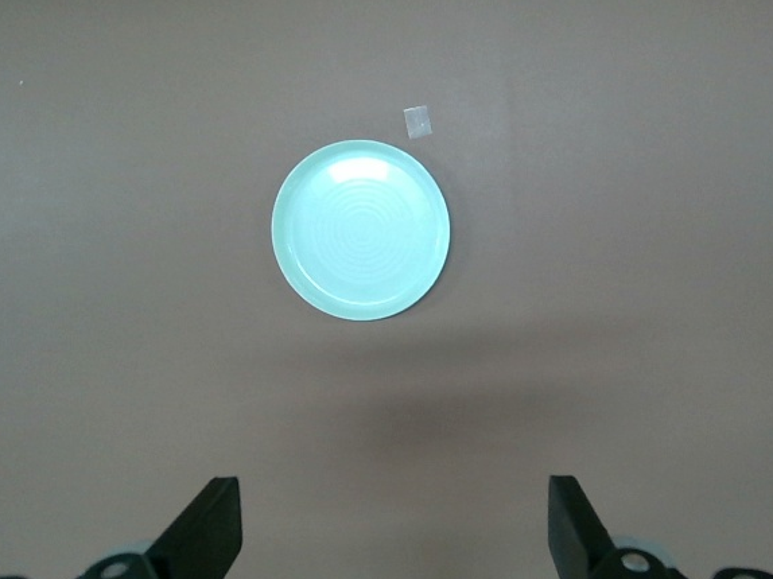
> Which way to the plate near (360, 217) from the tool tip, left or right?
left
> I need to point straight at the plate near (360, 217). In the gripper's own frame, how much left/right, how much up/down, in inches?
2.4 left, then 4.1 up
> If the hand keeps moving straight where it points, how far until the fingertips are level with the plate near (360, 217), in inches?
15.1
